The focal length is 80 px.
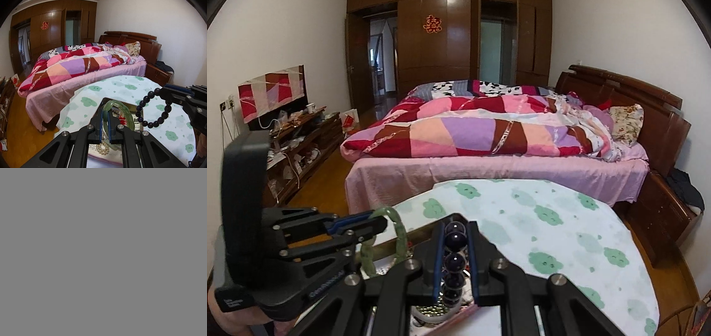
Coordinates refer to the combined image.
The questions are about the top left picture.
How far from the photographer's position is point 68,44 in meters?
3.24

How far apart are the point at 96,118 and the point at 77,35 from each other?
3.52 meters

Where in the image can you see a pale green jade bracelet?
[127,111]

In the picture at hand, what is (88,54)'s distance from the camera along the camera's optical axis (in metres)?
1.06

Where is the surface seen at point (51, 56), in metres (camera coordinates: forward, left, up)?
(1.129, 0.889, 0.482)

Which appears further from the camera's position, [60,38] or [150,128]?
[60,38]

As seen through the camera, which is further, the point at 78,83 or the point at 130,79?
the point at 78,83

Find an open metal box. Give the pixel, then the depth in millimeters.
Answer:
(139, 128), 211 millimeters

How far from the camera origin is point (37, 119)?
1.824 ft

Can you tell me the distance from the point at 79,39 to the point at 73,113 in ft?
10.47

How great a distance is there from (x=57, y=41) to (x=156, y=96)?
3.22m

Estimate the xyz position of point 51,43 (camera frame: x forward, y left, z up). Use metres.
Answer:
(2.211, 1.845, 1.485)

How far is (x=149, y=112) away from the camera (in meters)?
0.28

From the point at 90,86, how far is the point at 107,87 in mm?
83

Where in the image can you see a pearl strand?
[103,148]

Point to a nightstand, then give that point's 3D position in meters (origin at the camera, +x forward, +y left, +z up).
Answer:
(160, 75), at (1.205, -1.016, 0.176)

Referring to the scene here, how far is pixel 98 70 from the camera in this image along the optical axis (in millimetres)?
924

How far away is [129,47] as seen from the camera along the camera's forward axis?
61.36 inches

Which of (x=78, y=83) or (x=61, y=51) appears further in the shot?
(x=61, y=51)

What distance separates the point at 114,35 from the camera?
2.09 m

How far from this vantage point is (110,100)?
0.28 meters
